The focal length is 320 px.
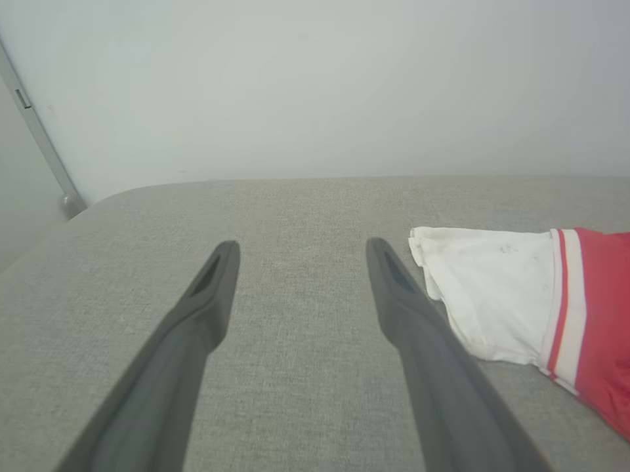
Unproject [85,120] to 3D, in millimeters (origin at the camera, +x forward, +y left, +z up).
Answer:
(620, 457, 229)

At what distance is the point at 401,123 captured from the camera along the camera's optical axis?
55.5 cm

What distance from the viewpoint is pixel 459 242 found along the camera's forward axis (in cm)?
26.9

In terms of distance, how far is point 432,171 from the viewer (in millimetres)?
595

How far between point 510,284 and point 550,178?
0.236 m

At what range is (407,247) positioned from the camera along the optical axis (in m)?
0.279

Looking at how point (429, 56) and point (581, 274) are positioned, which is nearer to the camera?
point (581, 274)

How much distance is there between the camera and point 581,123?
51.9cm

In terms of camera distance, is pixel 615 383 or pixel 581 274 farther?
pixel 581 274

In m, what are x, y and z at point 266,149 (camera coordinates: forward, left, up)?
(0.612, 0.095, 0.167)

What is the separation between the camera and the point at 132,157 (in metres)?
0.656

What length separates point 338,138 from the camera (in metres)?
0.583

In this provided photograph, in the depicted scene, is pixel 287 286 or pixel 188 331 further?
pixel 287 286

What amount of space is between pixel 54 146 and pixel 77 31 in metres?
0.257

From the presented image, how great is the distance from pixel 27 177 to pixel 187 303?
0.767m

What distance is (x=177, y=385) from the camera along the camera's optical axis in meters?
0.065

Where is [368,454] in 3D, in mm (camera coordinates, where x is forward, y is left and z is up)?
(158, -26, -108)

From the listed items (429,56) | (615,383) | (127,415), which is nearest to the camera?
(127,415)

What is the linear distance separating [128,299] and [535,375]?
0.940 ft

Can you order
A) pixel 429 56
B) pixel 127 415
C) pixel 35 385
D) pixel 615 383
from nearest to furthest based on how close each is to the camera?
1. pixel 127 415
2. pixel 615 383
3. pixel 35 385
4. pixel 429 56

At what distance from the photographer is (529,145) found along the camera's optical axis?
550 mm

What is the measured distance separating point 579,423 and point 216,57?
0.618 metres

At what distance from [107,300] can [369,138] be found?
473 millimetres
